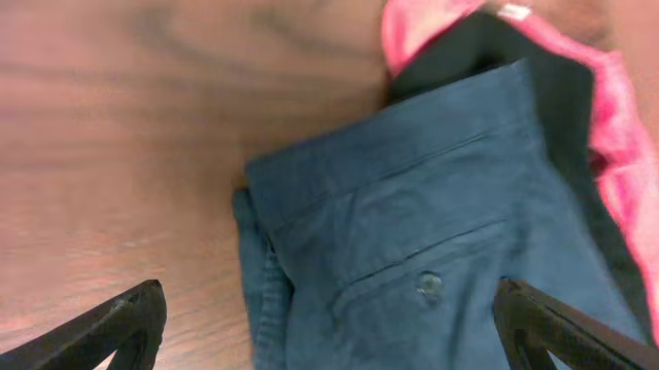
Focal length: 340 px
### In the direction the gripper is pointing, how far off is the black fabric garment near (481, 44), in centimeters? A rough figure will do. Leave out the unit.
18

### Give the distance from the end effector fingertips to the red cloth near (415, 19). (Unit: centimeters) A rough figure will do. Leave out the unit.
21

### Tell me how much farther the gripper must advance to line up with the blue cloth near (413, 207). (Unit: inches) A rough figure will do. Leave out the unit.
5

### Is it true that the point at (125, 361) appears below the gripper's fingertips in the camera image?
yes

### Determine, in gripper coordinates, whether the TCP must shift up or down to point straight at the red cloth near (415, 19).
up

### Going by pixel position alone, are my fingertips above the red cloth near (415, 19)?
no

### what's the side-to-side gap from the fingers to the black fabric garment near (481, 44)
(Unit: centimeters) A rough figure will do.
right by 11

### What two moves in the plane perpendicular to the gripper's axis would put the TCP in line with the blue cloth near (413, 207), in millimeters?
right by 57, then down by 36

